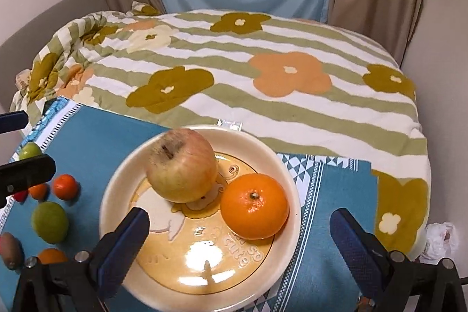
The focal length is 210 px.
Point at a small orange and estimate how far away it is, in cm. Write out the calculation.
Pixel: (254, 204)
Opposite edges: (221, 214), (286, 199)
Apparent size = √((286 − 221)² + (214 − 199)²) = 67 px
Actual size ≈ 5.7 cm
Depth = focal length × actual size / apparent size = 210 × 5.7 / 67 = 17.9 cm
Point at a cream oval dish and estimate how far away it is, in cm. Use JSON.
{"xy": [192, 267], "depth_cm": 17.9}
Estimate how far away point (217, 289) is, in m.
0.164
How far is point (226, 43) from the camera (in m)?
0.798
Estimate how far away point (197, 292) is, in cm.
16.1
